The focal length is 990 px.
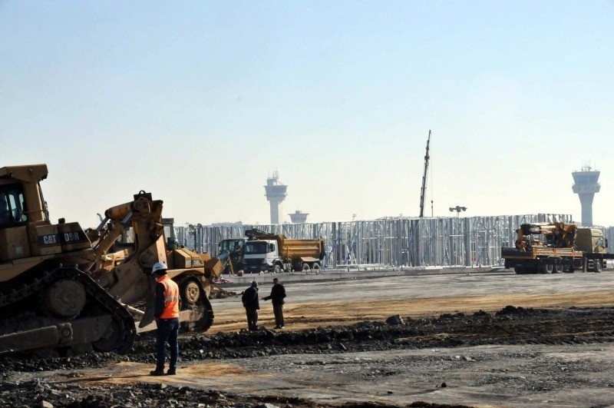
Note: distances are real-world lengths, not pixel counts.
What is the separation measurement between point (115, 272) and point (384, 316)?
9.42 metres

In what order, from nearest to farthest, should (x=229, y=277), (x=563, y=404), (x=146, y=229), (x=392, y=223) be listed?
1. (x=563, y=404)
2. (x=146, y=229)
3. (x=229, y=277)
4. (x=392, y=223)

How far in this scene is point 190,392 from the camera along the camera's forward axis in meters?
12.6

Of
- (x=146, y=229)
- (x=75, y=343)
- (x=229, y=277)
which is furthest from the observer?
(x=229, y=277)

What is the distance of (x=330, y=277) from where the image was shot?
58250mm

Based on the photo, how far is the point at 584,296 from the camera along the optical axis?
34.0 meters

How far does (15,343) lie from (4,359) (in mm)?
339

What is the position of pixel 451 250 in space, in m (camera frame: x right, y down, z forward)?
(10.28, 3.27, 70.62)

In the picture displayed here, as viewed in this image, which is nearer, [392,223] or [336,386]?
[336,386]

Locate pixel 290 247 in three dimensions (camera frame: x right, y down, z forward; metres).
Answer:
(-1.07, 2.78, 64.31)

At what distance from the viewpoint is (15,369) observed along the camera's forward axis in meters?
15.9

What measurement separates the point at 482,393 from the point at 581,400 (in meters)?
1.28

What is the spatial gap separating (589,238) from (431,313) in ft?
120

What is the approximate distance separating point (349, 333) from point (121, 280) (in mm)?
4825

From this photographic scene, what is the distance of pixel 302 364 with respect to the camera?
1577 cm

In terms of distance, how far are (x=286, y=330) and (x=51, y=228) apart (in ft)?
25.0

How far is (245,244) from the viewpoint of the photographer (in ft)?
200

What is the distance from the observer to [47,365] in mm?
16125

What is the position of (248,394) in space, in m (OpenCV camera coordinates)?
(-0.74, 2.40, 12.55)

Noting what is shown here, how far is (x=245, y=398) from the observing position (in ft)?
39.8

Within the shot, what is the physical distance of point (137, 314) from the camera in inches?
769

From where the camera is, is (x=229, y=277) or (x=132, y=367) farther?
(x=229, y=277)

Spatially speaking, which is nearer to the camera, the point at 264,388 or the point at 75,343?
the point at 264,388
